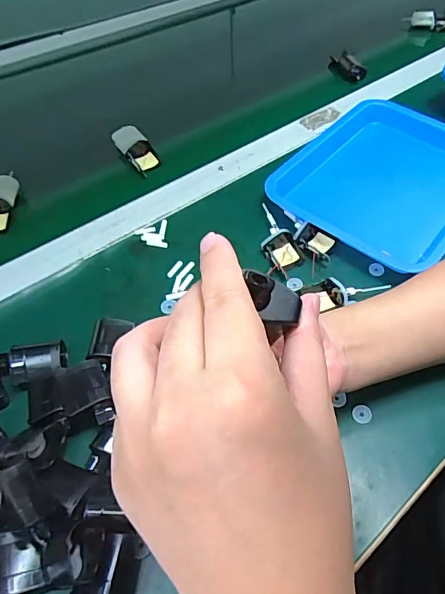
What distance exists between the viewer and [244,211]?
1.798 feet

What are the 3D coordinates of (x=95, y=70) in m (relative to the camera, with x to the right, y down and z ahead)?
(-0.226, -0.417, 0.865)

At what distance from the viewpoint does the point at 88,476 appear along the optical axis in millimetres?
351

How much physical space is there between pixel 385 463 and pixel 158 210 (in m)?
0.38

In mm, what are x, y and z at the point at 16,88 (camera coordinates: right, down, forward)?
(-341, -353, 813)

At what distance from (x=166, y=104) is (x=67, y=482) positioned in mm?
970

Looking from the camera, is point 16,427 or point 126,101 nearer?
point 16,427

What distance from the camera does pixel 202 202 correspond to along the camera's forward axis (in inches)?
22.08

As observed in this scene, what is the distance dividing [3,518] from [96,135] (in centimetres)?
84.5

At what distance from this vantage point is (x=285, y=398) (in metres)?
0.15

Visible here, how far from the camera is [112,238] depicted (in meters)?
0.53

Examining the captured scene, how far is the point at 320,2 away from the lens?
112.0cm

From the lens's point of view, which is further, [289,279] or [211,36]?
[211,36]

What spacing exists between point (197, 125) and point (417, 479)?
114.4 cm

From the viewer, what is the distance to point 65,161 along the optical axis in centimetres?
100.1

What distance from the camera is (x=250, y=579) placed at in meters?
0.14

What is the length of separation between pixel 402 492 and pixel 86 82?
2.854 feet

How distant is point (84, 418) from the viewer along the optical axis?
1.212 ft

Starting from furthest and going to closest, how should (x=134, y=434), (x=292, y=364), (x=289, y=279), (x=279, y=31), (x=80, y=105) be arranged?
(x=279, y=31) → (x=80, y=105) → (x=289, y=279) → (x=292, y=364) → (x=134, y=434)

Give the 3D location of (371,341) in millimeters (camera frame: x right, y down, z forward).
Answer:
(118, 35, 327)

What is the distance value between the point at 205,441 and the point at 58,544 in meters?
0.25

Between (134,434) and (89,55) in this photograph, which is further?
(89,55)

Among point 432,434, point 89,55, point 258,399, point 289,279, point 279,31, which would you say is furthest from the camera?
point 279,31
